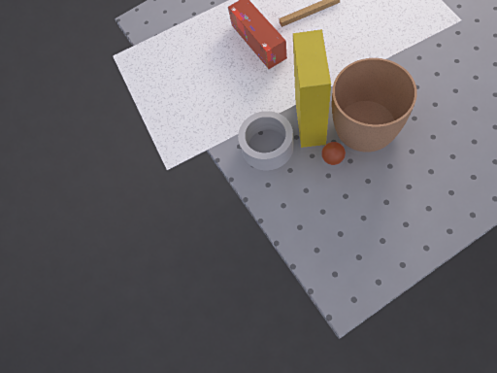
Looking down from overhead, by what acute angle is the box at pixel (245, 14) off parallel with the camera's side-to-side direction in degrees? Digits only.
58
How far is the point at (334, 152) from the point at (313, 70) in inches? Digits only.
6.7
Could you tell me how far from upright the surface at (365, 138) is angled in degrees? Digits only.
4
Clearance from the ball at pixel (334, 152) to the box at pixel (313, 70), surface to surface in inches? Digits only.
0.4
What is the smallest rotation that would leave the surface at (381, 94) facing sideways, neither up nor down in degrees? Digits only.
10
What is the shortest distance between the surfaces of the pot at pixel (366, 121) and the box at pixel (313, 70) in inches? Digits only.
0.4
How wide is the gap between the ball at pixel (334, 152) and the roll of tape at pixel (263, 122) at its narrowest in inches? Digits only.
2.2
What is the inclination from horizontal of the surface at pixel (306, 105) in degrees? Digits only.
90
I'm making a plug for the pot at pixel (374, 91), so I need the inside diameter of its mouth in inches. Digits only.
5.2
